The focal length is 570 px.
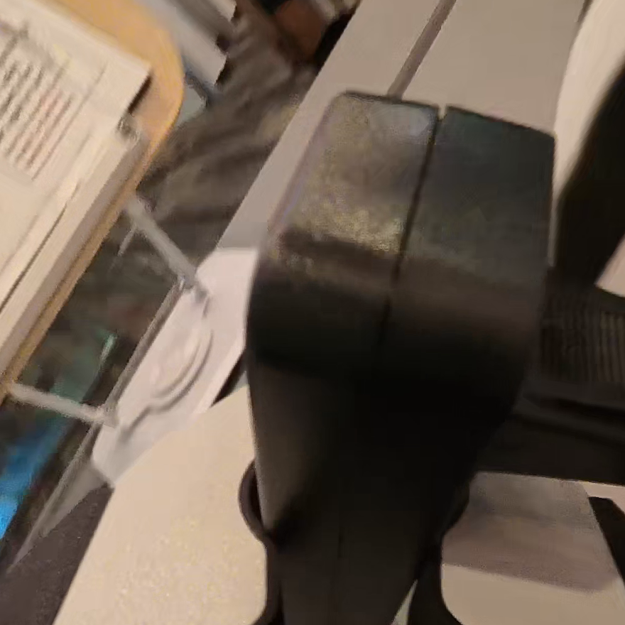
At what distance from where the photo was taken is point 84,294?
401.6cm

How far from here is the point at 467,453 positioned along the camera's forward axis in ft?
0.169

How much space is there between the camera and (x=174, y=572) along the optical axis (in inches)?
2.90

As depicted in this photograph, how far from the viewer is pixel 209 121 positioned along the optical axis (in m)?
4.077

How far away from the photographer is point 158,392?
469 mm

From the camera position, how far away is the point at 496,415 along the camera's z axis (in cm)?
4.6

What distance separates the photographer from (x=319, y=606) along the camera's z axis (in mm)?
90

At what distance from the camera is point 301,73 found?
10.491 feet
